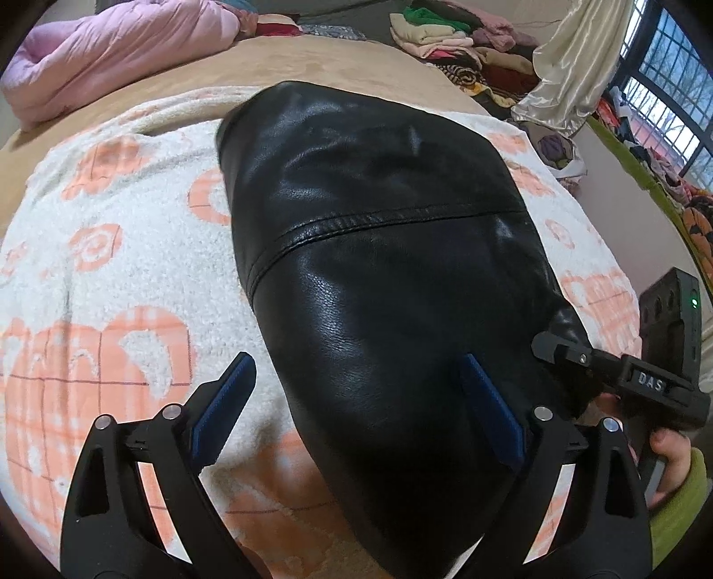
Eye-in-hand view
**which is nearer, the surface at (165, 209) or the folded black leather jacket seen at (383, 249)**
folded black leather jacket seen at (383, 249)

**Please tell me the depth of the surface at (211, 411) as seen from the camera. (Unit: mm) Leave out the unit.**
71

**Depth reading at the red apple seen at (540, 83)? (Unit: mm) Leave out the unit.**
not found

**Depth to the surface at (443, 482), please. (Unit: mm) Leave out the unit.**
88

